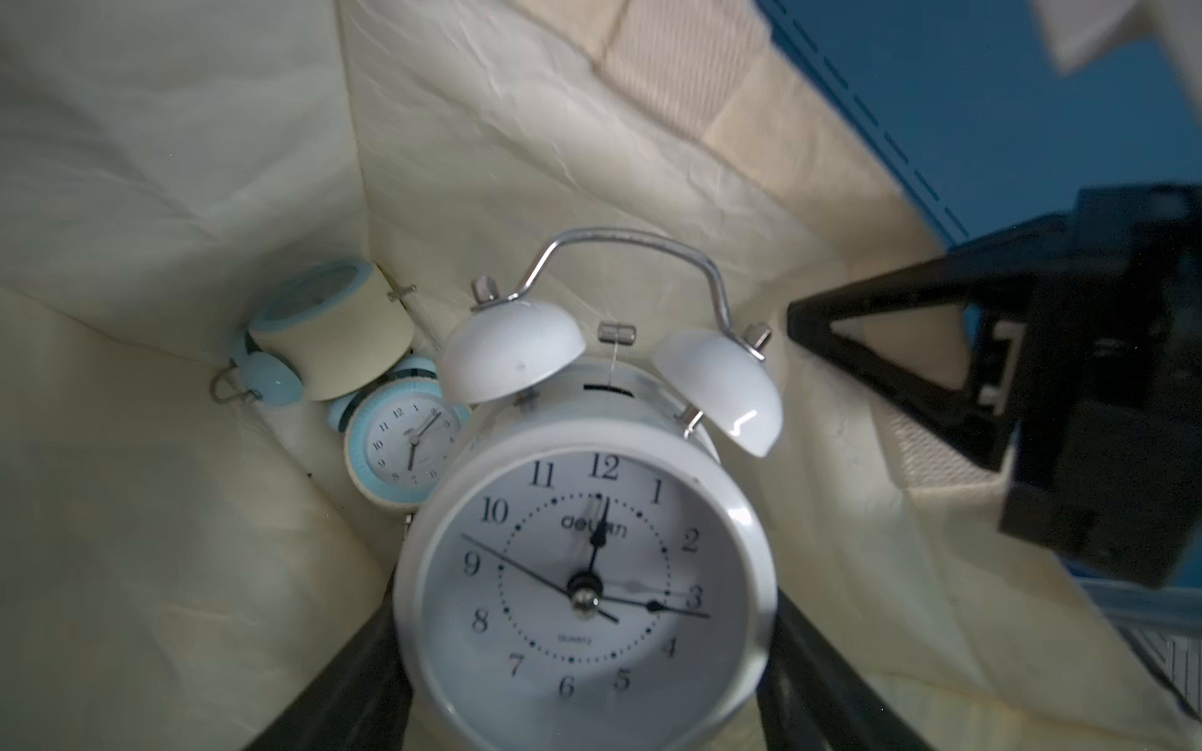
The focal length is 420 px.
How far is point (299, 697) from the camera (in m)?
0.064
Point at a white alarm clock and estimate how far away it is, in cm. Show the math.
Pixel: (586, 590)
Edge pixels: (438, 486), (744, 495)
Apparent size = √((744 − 438)² + (495 − 486)²) = 306 px
Actual size ≈ 5.5 cm
Distance from the camera = focal length × actual size ÷ apparent size = 420 × 5.5 ÷ 306 = 7.5 cm
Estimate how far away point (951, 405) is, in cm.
14.2
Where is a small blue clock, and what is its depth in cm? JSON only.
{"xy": [402, 429], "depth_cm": 28.1}
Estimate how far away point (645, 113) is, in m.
0.136
